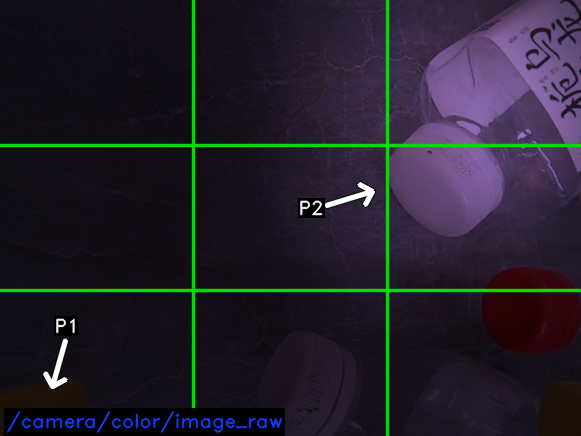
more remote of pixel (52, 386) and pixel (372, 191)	pixel (372, 191)
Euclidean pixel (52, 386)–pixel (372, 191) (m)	0.13
